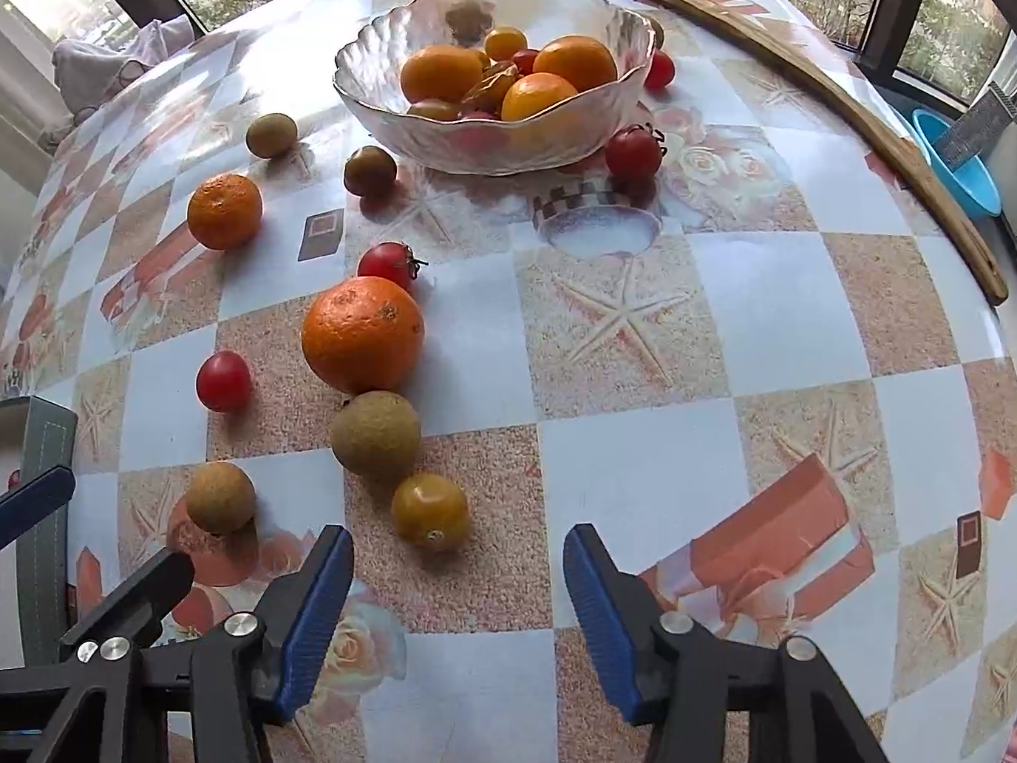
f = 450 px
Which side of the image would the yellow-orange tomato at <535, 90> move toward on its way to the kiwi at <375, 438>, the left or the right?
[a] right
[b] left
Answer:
[b] left
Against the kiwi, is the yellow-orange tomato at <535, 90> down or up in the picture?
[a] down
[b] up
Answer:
[b] up
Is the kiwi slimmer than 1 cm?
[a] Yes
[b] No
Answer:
[b] No
